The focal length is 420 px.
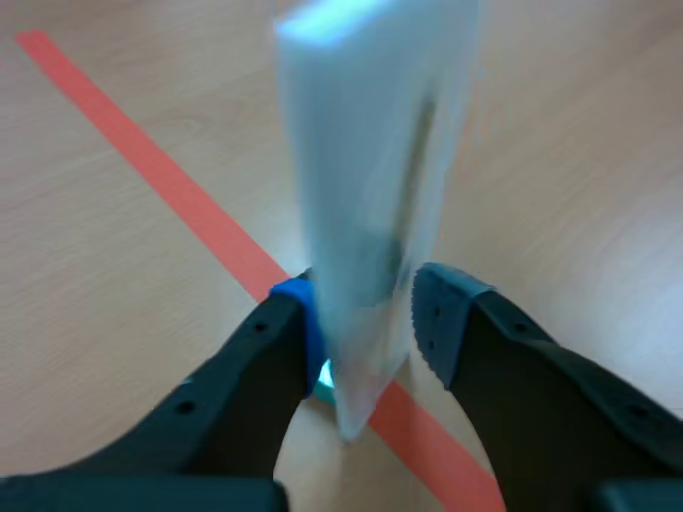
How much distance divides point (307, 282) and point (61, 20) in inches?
12.92

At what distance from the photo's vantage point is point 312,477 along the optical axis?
0.475 feet

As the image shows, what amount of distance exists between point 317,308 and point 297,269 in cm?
7.6

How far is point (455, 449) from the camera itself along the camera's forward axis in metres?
0.150

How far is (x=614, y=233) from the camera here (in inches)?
8.10

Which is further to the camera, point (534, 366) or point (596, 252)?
point (596, 252)

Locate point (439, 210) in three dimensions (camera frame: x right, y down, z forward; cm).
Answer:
(4.7, -2.7, 21.0)

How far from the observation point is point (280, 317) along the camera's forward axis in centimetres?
10.4

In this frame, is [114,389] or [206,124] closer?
[114,389]

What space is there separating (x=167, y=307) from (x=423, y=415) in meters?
0.114

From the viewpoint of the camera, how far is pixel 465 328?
114 mm

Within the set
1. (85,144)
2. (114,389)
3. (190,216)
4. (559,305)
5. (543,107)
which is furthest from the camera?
(543,107)

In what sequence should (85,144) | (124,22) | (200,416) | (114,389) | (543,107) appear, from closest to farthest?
(200,416)
(114,389)
(85,144)
(543,107)
(124,22)

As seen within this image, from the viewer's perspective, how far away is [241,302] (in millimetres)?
182

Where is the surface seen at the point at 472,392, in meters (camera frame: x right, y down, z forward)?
(0.035, 0.035, 0.115)

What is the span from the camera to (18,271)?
0.616 feet

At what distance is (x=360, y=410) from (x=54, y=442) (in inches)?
4.34

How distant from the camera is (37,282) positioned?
0.608 feet

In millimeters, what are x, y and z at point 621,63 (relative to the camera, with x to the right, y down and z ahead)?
(193, -140, 289)

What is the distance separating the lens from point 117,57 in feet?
0.925

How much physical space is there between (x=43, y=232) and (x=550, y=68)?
1.049 ft

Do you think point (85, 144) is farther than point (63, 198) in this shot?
Yes

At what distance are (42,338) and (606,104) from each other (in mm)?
333
